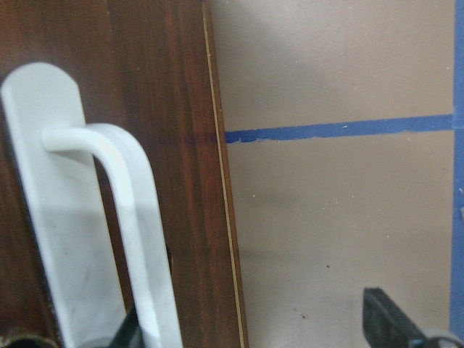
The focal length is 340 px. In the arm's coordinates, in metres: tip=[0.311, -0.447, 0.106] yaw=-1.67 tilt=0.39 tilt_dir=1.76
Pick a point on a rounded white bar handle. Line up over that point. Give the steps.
Rounded white bar handle: at (123, 218)
Going straight down, the gripper lands at: (301, 222)
Offset right in the picture ~ -0.030 m
Offset up in the picture ~ 0.053 m
Picture right, in the arm's axes = (cos(yaw), sin(yaw)) = (cos(-1.67), sin(-1.67)) = (-0.099, -0.995)
Picture up, in the arm's axes = (-sin(yaw), cos(yaw)) = (0.995, -0.099)
Move = offset right * picture right + offset up * picture up = -0.030 * (-0.099, -0.995) + 0.053 * (0.995, -0.099) = (0.056, 0.025) m
Target = tip + move = (0.311, -0.447) + (0.056, 0.025) = (0.367, -0.422) m
Length of the move = sqrt(0.056**2 + 0.025**2) = 0.061 m
Lined up before moving (within 0.02 m)? 0.061 >= 0.02, so no
